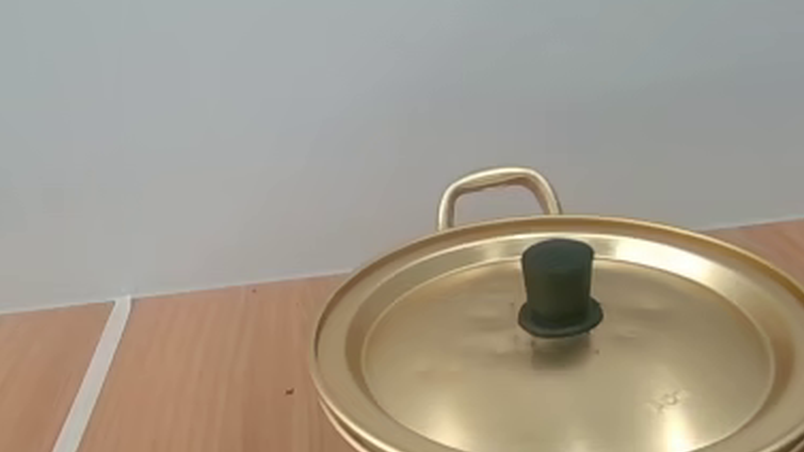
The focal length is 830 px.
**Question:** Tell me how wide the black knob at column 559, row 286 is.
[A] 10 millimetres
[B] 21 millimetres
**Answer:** B

